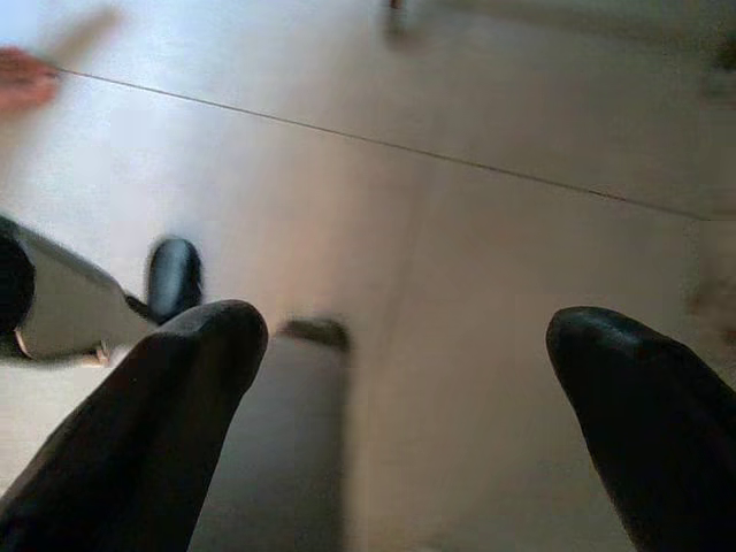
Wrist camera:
The distance between the lens and the point at (401, 140) is 0.576 m.
Taking depth into account, the point at (31, 78) and the point at (282, 114) are 0.339 m apart.
Along the camera's viewing axis, the point at (285, 74) is 0.589 m out.
